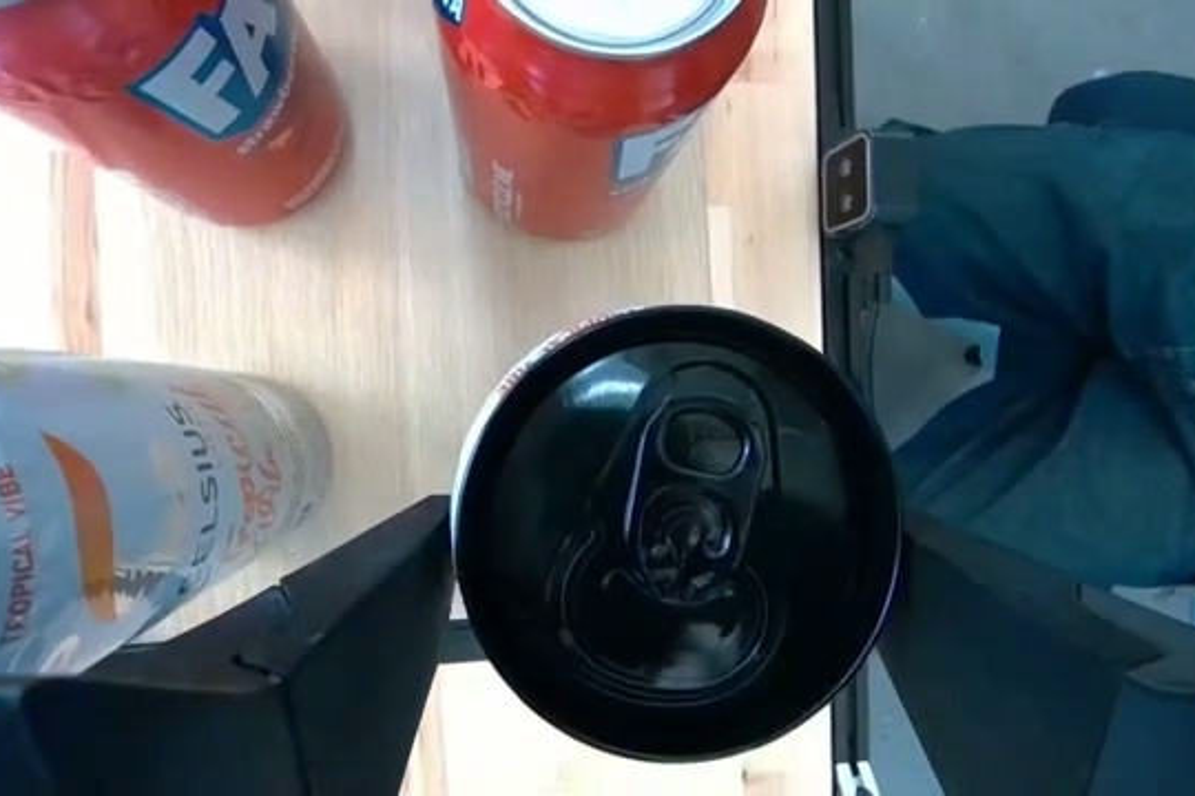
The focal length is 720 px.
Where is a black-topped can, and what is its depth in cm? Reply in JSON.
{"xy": [676, 509], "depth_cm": 9.4}
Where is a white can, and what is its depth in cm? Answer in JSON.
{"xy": [131, 472], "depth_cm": 11.0}
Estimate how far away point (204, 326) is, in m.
0.23
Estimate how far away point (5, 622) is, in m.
0.08
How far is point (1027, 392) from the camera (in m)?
0.72
